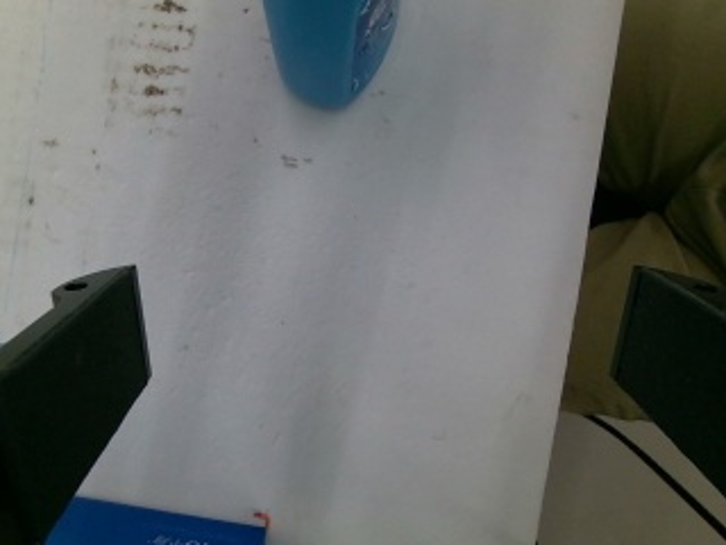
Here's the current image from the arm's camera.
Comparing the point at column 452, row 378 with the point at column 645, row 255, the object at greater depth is the point at column 645, row 255.
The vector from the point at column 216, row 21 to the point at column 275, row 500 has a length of 10 inches.
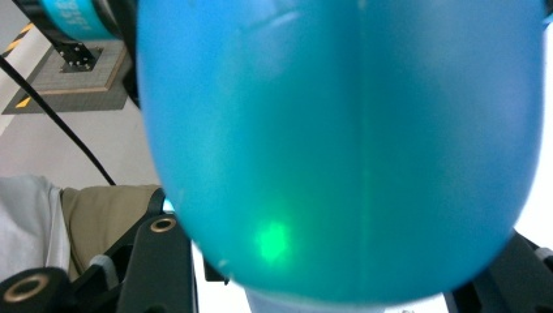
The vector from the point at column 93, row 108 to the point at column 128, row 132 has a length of 10 inches.
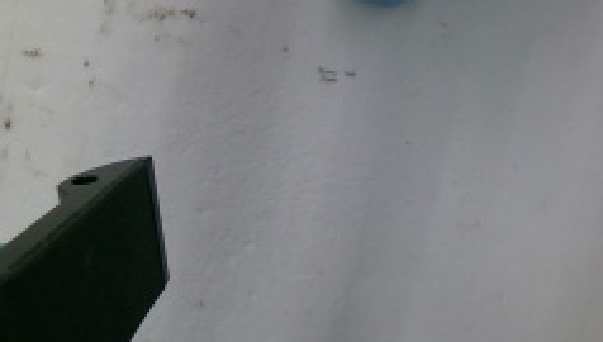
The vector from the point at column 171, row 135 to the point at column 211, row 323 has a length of 3 inches.
